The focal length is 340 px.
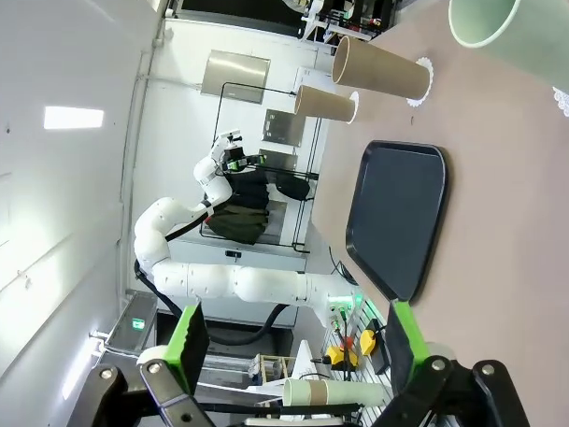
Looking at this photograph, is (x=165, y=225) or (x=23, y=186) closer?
(x=165, y=225)

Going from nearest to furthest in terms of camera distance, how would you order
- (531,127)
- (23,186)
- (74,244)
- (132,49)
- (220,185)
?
(531,127) → (220,185) → (23,186) → (74,244) → (132,49)

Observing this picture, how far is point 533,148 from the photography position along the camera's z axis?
29.2 centimetres

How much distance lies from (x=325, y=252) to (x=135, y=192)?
2.69m

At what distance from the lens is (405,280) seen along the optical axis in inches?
20.69

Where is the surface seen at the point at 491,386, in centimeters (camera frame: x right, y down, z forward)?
(5.9, 4.9, 7.5)

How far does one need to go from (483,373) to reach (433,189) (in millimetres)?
441

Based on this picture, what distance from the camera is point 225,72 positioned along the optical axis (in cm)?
412.6

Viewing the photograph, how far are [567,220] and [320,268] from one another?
3.65m

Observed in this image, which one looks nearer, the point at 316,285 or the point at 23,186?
the point at 316,285

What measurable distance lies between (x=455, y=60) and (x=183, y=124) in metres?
4.21

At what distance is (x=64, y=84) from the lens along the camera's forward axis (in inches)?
82.81

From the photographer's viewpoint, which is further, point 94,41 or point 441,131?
point 94,41

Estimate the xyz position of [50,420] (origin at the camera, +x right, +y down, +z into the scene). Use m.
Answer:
(-2.143, 1.871, 2.131)

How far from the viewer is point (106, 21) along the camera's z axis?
7.998ft

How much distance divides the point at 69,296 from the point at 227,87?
3.12 m

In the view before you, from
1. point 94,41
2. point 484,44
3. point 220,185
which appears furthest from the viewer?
point 94,41

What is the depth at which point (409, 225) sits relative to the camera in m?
0.54

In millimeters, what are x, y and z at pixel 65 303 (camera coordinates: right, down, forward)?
(-2083, 841, 2681)

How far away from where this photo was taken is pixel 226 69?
4121mm

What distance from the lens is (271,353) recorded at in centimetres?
525.6

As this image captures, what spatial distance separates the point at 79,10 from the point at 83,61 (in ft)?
1.55

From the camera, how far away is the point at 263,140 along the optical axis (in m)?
4.32
